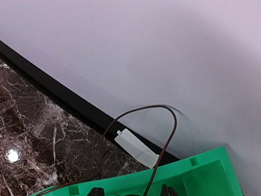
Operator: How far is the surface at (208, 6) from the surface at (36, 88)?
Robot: 9.0 inches.
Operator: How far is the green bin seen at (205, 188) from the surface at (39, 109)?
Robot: 8.4 inches.
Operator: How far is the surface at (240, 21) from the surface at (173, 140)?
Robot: 5.9 inches.
